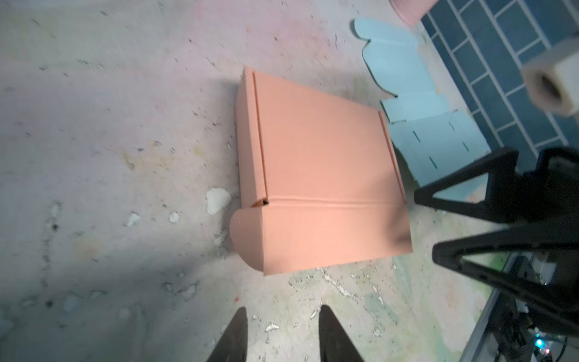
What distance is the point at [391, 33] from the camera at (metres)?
About 0.386 metres.
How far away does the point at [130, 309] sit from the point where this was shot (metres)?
About 0.119 metres.
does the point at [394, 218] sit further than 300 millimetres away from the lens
No.
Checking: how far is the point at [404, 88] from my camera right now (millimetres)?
About 353 millimetres.
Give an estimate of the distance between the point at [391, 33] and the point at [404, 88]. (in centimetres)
About 11.8 centimetres.
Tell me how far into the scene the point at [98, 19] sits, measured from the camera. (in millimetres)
About 158 millimetres.
